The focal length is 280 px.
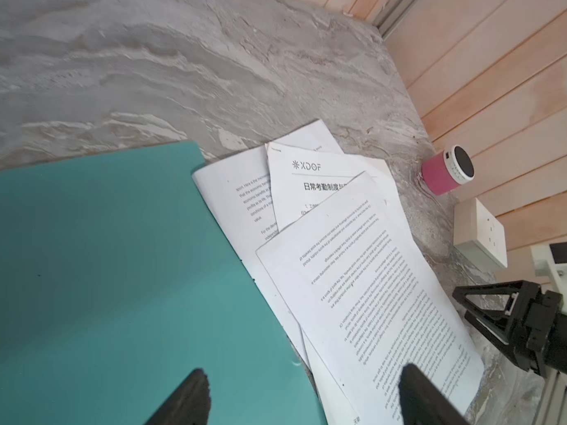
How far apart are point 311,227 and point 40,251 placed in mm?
219

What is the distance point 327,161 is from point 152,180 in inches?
8.00

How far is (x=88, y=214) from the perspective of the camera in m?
0.206

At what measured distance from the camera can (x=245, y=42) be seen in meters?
0.354

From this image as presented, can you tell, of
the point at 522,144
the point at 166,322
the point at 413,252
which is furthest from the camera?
the point at 522,144

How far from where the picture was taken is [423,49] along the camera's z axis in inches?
22.36

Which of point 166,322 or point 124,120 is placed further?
point 124,120

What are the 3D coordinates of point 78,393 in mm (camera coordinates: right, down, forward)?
(-121, 101, 170)

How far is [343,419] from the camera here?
24.0 cm

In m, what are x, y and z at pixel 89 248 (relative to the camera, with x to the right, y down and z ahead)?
(-0.132, 0.023, 0.199)

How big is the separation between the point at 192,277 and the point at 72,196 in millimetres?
98

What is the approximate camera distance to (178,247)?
0.227 m

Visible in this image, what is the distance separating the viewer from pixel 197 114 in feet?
0.929

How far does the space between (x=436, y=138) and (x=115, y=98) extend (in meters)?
0.581

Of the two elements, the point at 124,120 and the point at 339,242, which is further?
the point at 339,242

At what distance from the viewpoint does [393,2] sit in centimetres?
56.4

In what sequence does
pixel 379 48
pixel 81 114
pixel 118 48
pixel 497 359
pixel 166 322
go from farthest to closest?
pixel 379 48
pixel 497 359
pixel 118 48
pixel 81 114
pixel 166 322

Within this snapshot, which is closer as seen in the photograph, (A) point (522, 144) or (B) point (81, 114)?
(B) point (81, 114)

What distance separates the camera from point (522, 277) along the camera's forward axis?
50.0 centimetres

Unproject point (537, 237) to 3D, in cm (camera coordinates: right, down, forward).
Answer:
(47.0, 4.4, 47.4)

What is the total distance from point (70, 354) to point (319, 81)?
39.1 cm

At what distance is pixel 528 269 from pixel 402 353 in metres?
0.385

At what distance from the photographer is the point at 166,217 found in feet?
0.758
